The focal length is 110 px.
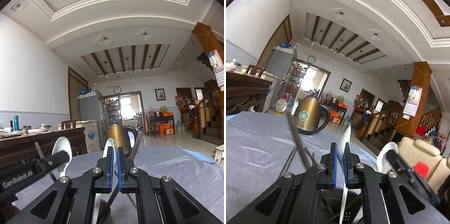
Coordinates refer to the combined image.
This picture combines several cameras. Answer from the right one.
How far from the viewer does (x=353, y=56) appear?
3619mm

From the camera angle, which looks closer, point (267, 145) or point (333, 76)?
point (267, 145)

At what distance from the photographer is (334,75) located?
4546mm

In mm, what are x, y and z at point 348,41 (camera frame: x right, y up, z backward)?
(324, 2146, -2683)

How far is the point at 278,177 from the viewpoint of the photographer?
0.643ft

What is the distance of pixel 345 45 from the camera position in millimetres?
2964

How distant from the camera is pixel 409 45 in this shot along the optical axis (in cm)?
152.6

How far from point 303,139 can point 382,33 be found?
2.490 m

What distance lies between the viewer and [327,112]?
0.603 m

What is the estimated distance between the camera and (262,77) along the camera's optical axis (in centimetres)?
126.1

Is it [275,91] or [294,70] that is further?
[294,70]

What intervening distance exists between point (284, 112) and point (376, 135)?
113.89 inches

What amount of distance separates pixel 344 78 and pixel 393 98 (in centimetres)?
294.8

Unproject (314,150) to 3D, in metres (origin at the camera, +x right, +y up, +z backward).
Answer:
(-0.102, -0.163, -0.424)

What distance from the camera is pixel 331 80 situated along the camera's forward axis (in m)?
4.560

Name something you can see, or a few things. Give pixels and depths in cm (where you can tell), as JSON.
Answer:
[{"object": "dark perforated holder", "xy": [331, 203], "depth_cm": 12.0}, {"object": "cream armchair", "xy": [422, 155], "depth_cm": 112.0}, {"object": "brass kettle", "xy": [310, 115], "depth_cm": 55.3}, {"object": "grey cloth-covered table", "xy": [243, 151]}, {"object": "white spoon", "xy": [345, 138], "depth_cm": 12.0}]

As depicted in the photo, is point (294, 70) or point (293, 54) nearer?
point (293, 54)

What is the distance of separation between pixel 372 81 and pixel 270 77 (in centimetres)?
476.0
